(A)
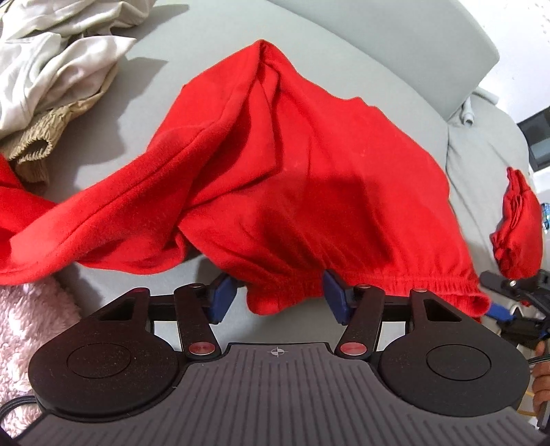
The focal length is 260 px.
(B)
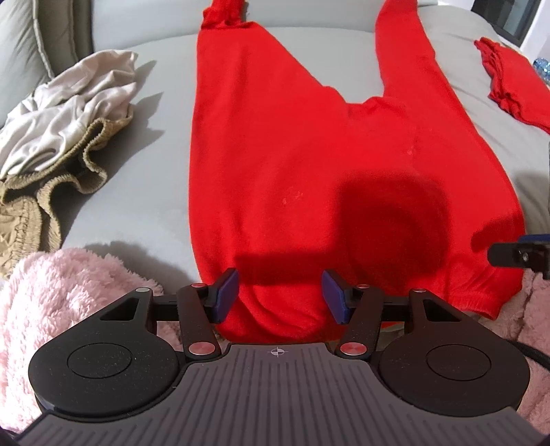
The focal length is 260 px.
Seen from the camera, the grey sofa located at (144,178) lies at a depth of 0.232 m.
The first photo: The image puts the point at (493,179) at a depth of 0.385 m.
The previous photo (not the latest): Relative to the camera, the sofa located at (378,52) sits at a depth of 0.426 m.
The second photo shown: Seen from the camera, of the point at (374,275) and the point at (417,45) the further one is the point at (417,45).
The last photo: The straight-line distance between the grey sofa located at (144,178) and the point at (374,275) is 0.229 m.
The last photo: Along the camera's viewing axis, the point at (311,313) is 0.173 m out.
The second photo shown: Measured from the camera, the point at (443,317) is 0.072 m away.
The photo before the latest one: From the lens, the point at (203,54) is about 0.243 m away.
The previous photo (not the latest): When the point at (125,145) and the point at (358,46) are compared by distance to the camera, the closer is the point at (125,145).
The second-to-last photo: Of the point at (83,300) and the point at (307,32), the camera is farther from the point at (307,32).
